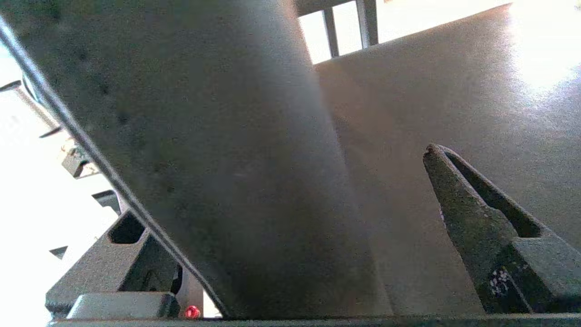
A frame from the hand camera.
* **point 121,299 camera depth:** 0.06m.
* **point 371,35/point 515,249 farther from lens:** Point 371,35.
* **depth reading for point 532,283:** 0.06m.
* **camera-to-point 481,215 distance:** 0.08m.
